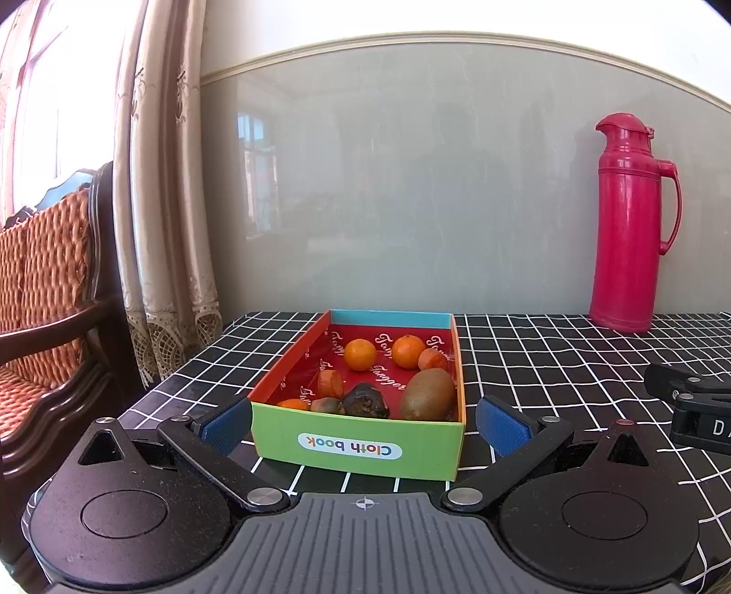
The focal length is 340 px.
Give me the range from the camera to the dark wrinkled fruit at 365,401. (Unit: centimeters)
30.1

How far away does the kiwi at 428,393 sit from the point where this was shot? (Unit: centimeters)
28.6

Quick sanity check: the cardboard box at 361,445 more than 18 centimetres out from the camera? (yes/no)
yes

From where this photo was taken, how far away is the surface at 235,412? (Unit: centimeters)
11.1

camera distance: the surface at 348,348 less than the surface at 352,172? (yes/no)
yes

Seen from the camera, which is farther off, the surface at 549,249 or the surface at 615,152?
surface at 549,249

